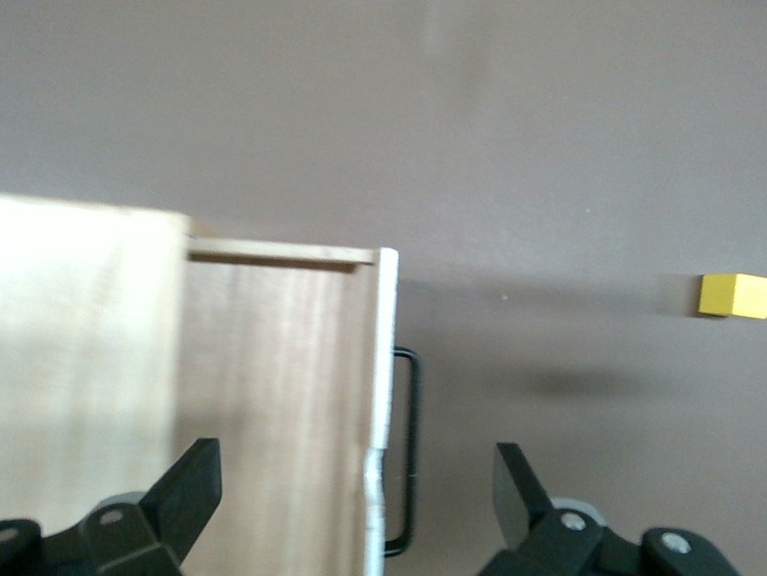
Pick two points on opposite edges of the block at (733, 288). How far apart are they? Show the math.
Real size ≈ 5.0 cm
Opposite edges: (732, 314), (735, 273)
Apparent size = √((735 − 732)² + (314 − 273)²) = 41 px
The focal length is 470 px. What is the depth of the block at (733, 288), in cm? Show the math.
Depth = focal length × real size ÷ apparent size = 470 × 5.0 ÷ 41 = 57.3 cm
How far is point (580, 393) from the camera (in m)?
0.560
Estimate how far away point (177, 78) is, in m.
0.470
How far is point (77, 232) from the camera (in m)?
0.264
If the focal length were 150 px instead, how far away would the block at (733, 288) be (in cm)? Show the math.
Depth = focal length × real size ÷ apparent size = 150 × 5.0 ÷ 41 = 18.3 cm
